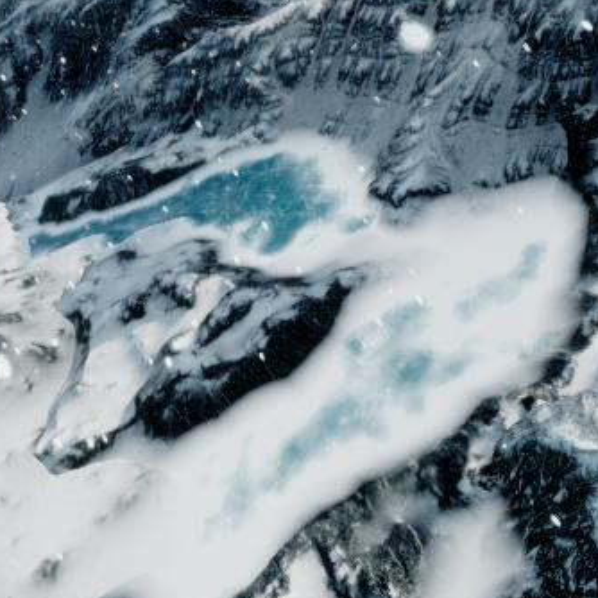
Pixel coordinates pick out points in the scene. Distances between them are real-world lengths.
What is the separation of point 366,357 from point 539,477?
2438 millimetres

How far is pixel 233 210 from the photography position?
9.71 m

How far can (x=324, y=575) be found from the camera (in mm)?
4194

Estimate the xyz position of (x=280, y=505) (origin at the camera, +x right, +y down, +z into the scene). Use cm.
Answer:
(-14, 182, 524)

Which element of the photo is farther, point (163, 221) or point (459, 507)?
point (163, 221)

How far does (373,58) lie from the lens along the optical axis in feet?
29.7

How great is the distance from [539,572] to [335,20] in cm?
948

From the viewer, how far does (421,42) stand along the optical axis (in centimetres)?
849

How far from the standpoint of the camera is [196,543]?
544cm

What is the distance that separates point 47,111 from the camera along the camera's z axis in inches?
647

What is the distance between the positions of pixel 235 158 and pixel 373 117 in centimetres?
303

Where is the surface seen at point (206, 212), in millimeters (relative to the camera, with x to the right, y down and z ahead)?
(-1552, -1534, 10066)

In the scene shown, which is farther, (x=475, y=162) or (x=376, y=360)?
(x=475, y=162)

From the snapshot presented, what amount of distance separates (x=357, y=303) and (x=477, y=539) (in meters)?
2.82

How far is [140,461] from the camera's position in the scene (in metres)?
6.30

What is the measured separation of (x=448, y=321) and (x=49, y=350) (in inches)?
219

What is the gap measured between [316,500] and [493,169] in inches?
164

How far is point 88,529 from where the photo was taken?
5.89m

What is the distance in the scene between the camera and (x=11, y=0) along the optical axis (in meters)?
22.2

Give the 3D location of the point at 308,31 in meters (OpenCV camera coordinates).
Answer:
(0.22, -5.08, 10.59)

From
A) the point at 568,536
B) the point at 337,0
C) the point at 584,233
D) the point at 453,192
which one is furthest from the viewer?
the point at 337,0

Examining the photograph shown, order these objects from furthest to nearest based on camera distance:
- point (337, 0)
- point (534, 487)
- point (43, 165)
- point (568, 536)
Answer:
1. point (43, 165)
2. point (337, 0)
3. point (534, 487)
4. point (568, 536)

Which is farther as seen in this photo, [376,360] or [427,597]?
[376,360]
